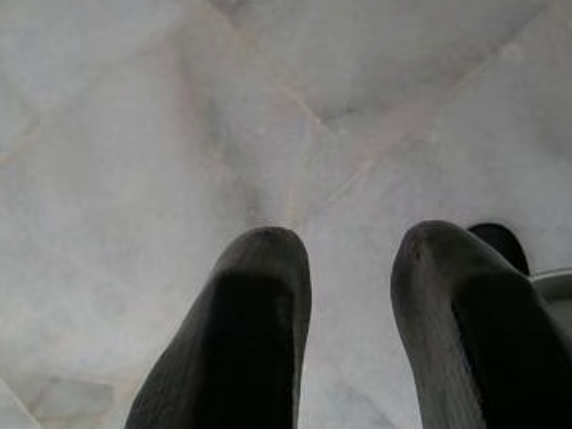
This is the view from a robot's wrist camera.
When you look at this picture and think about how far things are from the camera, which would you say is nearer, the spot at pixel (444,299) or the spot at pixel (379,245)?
spot at pixel (444,299)
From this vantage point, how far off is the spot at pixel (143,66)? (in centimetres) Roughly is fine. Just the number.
73
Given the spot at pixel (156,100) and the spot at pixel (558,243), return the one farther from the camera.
spot at pixel (156,100)
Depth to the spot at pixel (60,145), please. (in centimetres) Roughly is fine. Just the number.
75
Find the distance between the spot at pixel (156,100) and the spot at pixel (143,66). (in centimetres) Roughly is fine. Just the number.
4
